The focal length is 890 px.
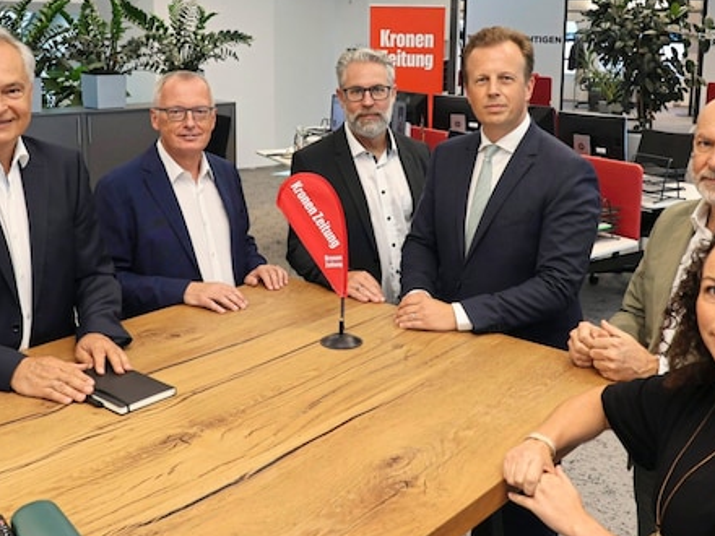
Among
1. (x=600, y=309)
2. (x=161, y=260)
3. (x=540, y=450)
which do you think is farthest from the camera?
(x=600, y=309)

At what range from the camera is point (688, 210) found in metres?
2.26

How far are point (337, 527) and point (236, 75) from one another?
984cm

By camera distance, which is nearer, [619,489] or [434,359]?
[434,359]

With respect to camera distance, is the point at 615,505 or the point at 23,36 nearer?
the point at 615,505

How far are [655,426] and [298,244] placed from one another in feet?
5.33

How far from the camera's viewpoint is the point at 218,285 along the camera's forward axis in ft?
8.47

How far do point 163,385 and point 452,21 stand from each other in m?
11.6

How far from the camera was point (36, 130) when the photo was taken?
23.8ft

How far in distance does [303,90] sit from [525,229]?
9325 millimetres

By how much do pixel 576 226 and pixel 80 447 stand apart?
140 centimetres

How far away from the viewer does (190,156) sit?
2.80 meters

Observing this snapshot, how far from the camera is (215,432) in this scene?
1709 millimetres

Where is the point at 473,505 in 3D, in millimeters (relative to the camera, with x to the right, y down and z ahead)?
(192, 393, 1465)

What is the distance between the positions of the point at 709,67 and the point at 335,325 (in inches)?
638

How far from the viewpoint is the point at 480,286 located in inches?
99.1

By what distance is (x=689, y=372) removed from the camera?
5.00 feet

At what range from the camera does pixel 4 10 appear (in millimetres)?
7884

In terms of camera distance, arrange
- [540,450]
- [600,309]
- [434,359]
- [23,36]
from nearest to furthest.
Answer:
[540,450], [434,359], [600,309], [23,36]

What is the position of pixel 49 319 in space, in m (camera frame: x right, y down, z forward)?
(-0.79, 0.13, 2.30)

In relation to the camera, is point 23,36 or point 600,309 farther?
point 23,36

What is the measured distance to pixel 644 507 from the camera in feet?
7.03

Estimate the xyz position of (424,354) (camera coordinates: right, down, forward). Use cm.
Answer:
(16, 21, 214)
